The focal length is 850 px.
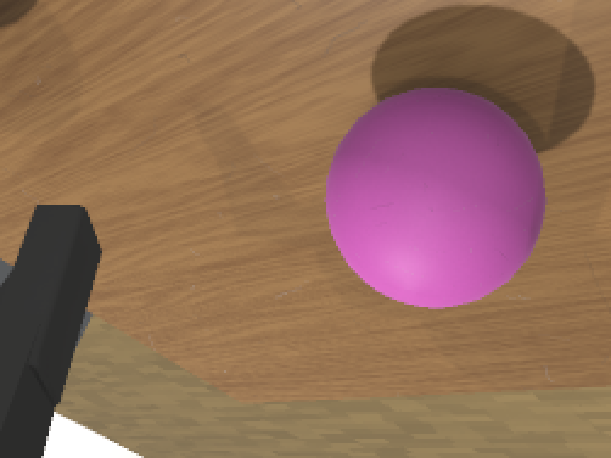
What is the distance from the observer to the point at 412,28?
0.516ft

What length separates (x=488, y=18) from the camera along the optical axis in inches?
5.88

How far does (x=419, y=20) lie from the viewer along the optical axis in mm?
155

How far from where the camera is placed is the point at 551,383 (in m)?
0.277

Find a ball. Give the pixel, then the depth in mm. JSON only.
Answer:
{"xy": [436, 198], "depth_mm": 144}

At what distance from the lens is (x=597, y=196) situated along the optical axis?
185mm

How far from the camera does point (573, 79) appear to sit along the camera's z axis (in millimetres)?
156
